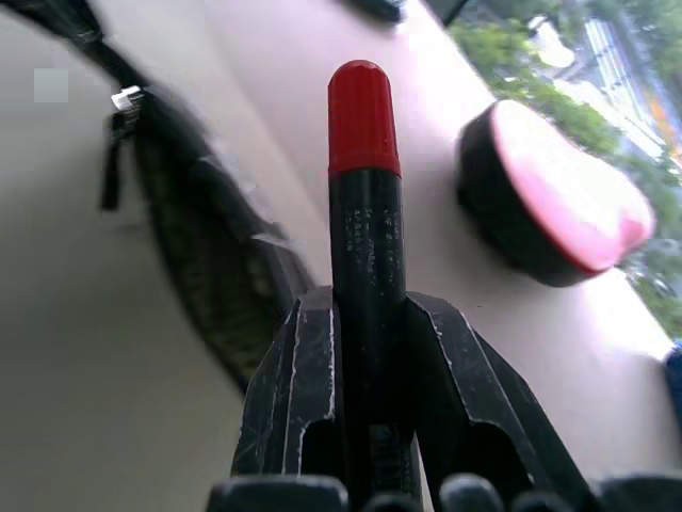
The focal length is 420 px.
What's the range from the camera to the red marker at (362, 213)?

About 9.3cm

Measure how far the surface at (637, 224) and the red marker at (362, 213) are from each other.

About 43.6cm

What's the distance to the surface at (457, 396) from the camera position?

About 6.0cm

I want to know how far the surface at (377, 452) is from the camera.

About 7.5cm

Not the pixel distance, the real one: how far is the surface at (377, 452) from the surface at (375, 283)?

About 3.2cm

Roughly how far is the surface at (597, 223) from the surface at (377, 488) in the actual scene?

About 38.7cm

